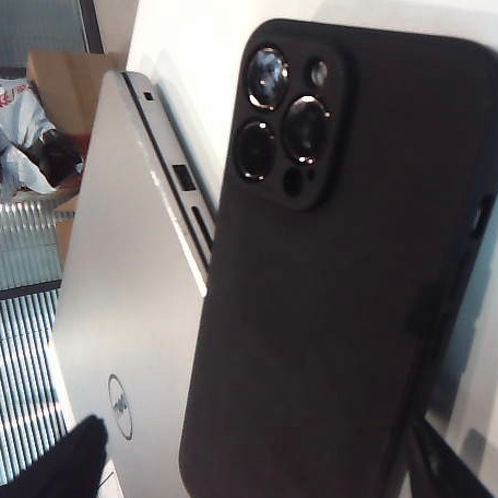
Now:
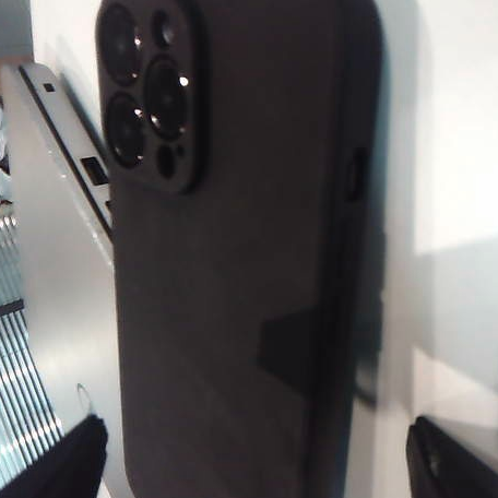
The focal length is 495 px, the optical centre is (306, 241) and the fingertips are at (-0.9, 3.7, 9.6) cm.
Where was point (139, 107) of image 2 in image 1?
[273, 133]
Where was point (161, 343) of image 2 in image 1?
[246, 339]
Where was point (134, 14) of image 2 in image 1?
[288, 56]
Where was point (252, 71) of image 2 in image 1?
[400, 120]
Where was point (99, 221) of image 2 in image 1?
[185, 223]
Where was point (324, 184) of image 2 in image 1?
[454, 221]
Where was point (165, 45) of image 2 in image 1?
[313, 85]
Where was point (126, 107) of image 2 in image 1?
[258, 131]
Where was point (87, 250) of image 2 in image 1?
[167, 248]
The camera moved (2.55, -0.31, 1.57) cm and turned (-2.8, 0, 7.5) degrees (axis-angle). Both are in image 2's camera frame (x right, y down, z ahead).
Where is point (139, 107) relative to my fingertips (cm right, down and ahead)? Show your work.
In image 1: (273, 133)
Lens distortion: small
Without the rotation = (273, 133) rotated by (2.8, 0, -7.5) degrees = (257, 113)
Parallax in x = 257 - 139 = 118 px
Pixels from centre = 257 - 306 = -49 px
Depth = (focal length * move right - pixels from centre * move ahead) / parallax = (495 * 2.55 - (-49) * 1.57) / 118 = (1262.25 - (-76.93)) / 118 = 1339.18 / 118 = 11.3 cm
Right of the camera = (x - centre x) * depth / focal length = (139 - 306) * 11.3 / 495 = -3.8 cm
Down from the camera = (y - centre y) * depth / focal length = (107 - 241) * 11.3 / 495 = -3.1 cm
Offset = (right, down, depth) - fingertips = (-3.8, -3.1, 11.3) - (-0.9, 3.7, 9.6) = (-2.9, -6.8, 1.7) cm
Between the fingers? no
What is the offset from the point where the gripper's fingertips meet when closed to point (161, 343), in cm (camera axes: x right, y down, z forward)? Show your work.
In image 1: (246, 339)
Lens distortion: small
Without the rotation = (246, 339) rotated by (2.8, 0, -7.5) degrees = (258, 321)
Parallax in x = 258 - 161 = 97 px
Pixels from centre = 258 - 306 = -48 px
Depth = (focal length * move right - pixels from centre * move ahead) / parallax = (495 * 2.55 - (-48) * 1.57) / 97 = (1262.25 - (-75.36)) / 97 = 1337.61 / 97 = 13.8 cm
Right of the camera = (x - centre x) * depth / focal length = (161 - 306) * 13.8 / 495 = -4.0 cm
Down from the camera = (y - centre y) * depth / focal length = (343 - 241) * 13.8 / 495 = 2.8 cm
Offset = (right, down, depth) - fingertips = (-4.0, 2.8, 13.8) - (-0.9, 3.7, 9.6) = (-3.1, -0.9, 4.2) cm
Between the fingers? no
